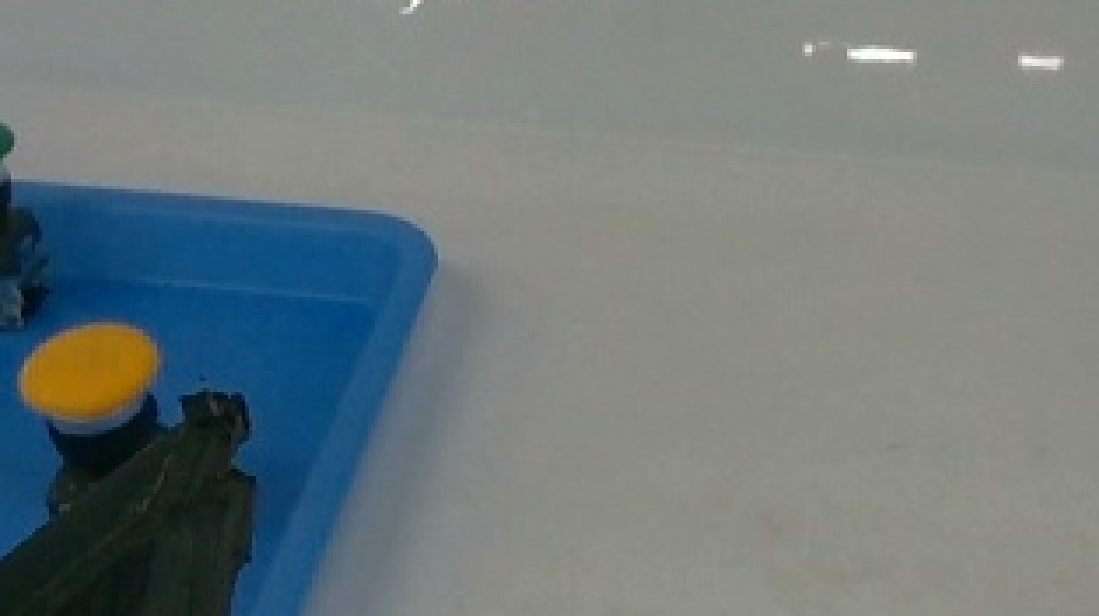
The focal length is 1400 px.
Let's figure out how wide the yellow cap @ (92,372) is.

35mm.

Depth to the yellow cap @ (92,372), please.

402mm.

